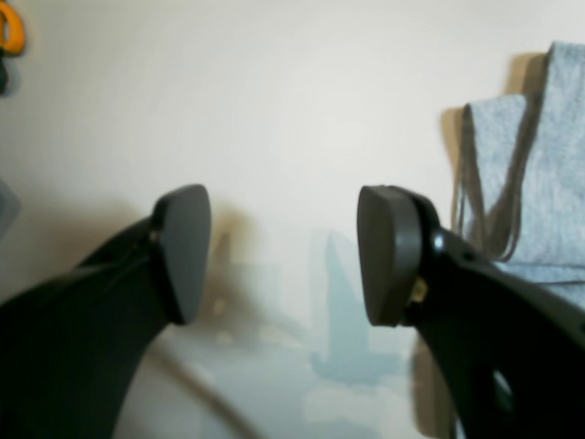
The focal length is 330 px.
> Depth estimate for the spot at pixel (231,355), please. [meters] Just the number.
0.257
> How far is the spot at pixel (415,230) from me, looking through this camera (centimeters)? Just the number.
8.0
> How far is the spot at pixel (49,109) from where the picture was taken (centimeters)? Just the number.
31.1
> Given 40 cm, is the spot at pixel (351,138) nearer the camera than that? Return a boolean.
true
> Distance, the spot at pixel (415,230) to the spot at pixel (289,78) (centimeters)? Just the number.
17.0
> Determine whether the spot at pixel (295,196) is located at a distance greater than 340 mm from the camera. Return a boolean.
false
